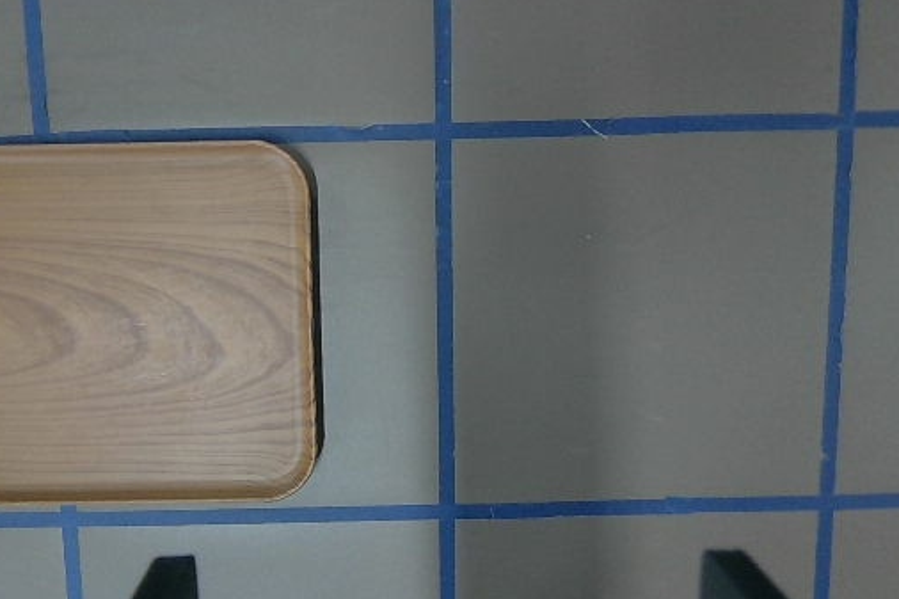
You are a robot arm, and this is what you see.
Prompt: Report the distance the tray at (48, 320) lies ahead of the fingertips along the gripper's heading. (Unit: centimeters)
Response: about 35.1 centimeters

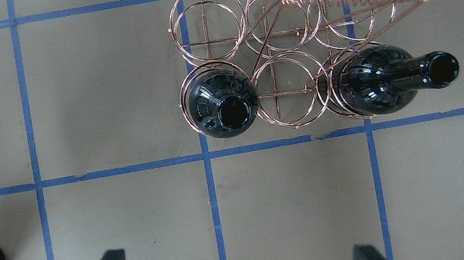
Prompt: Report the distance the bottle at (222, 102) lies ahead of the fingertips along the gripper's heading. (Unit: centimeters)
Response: about 12.8 centimeters

